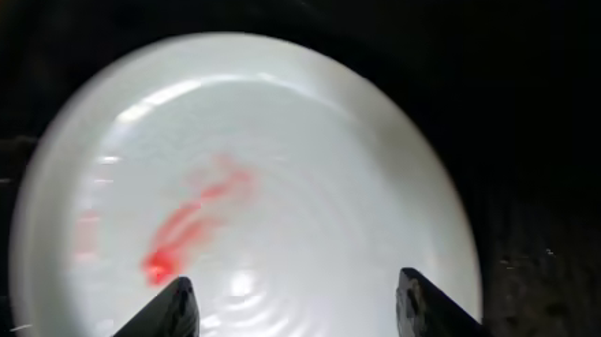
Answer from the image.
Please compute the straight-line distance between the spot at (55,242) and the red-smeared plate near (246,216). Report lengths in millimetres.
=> 96 mm.
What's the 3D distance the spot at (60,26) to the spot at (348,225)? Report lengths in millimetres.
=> 163 mm.
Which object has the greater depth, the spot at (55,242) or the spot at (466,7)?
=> The spot at (55,242).
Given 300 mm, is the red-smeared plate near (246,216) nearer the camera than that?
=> Yep.
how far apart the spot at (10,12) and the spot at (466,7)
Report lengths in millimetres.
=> 217 mm.
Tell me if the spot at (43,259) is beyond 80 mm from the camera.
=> Yep.
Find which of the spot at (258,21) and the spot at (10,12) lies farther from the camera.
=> The spot at (10,12).
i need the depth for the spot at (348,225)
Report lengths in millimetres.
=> 165 mm.
